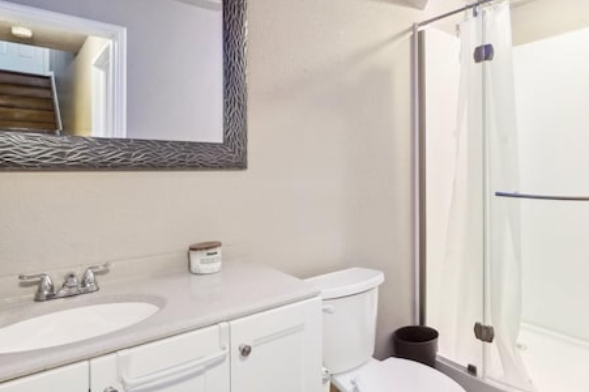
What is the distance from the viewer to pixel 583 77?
6.98ft

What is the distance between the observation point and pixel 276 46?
1638 mm

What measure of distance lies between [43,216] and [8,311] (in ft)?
0.91

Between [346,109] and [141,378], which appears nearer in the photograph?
[141,378]

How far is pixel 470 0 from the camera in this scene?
8.10 feet

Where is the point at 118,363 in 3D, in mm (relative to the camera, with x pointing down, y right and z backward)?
(375, -392, -897)

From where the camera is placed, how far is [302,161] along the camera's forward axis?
176 centimetres

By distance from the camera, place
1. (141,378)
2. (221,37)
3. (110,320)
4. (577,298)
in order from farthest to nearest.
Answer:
(577,298), (221,37), (110,320), (141,378)

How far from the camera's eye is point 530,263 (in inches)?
96.5

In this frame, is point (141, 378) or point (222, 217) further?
point (222, 217)

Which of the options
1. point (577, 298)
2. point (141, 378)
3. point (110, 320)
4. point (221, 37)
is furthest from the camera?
point (577, 298)

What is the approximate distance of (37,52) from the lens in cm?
120

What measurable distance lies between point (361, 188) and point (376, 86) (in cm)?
59

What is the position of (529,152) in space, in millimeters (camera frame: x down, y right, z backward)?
(-290, 1556, -2313)

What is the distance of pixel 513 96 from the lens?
5.99 ft

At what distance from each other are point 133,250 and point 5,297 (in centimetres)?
35

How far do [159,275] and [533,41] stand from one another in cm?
253

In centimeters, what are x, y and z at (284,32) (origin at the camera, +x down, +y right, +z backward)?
(-75, -4, -166)

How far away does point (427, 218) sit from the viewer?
7.34 ft

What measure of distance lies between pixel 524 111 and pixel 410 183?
3.30ft

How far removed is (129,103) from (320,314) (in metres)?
0.98

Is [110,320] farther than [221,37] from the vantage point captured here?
No

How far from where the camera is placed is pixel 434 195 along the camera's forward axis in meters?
2.26
